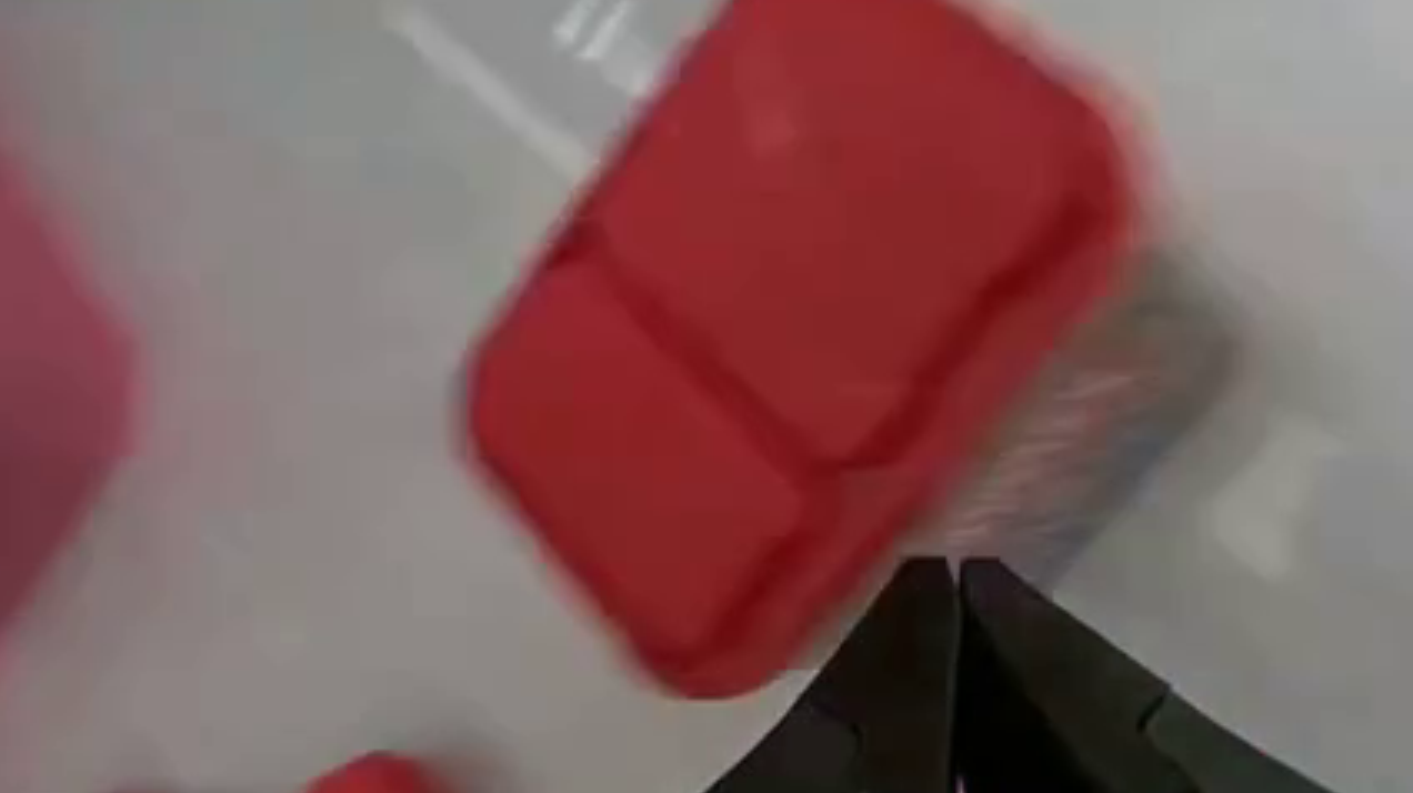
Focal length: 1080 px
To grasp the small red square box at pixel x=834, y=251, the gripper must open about 59 mm.
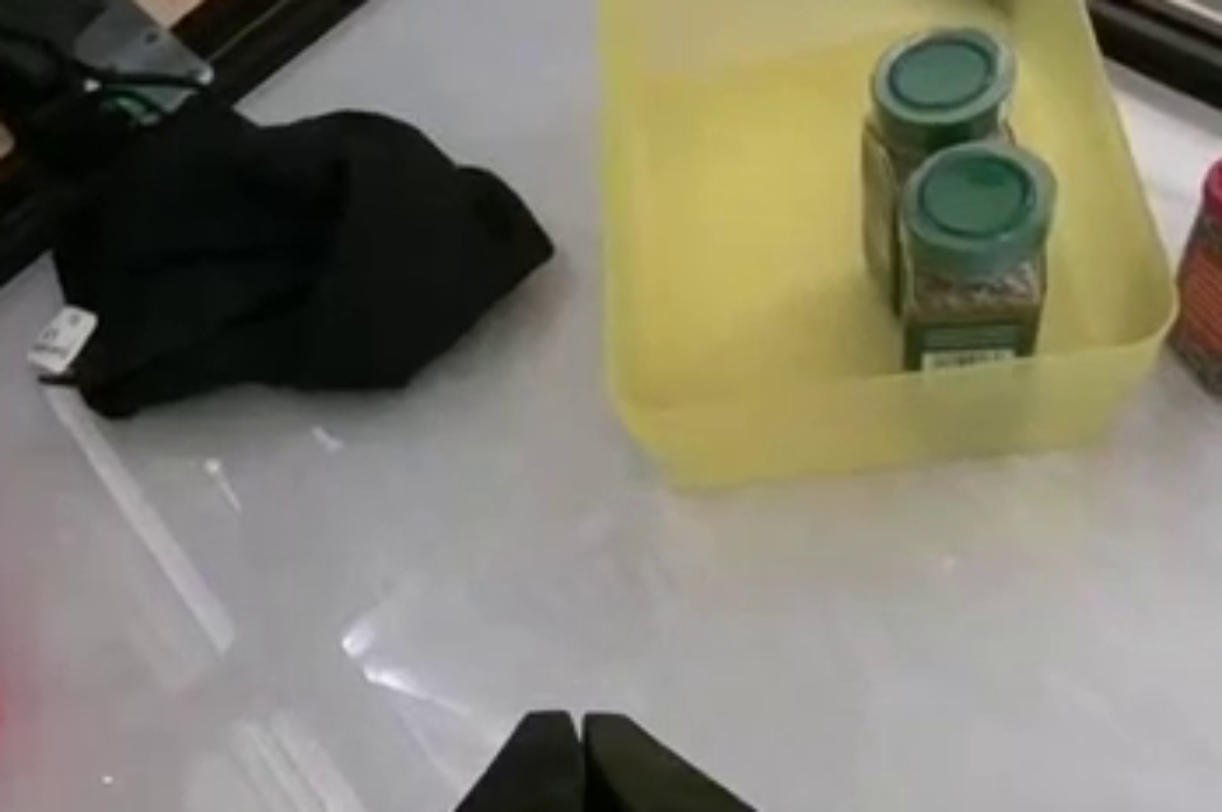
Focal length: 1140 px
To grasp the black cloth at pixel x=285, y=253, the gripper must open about 119 mm.
